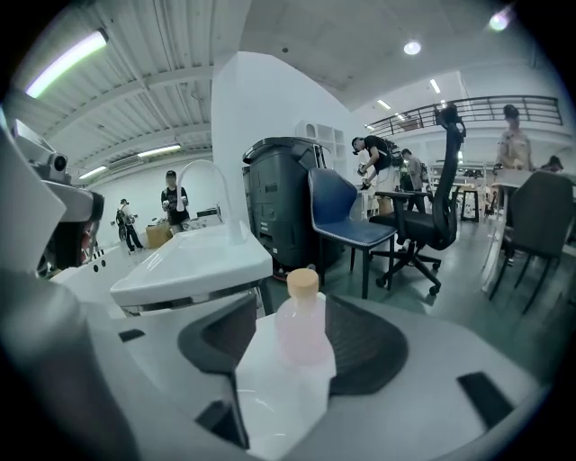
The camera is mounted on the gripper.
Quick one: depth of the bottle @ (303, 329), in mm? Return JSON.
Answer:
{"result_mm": 119}
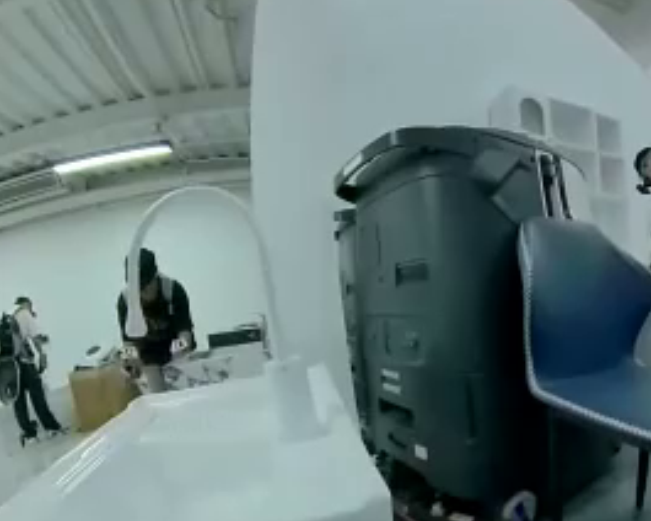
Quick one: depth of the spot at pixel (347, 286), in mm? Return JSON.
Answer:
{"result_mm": 1224}
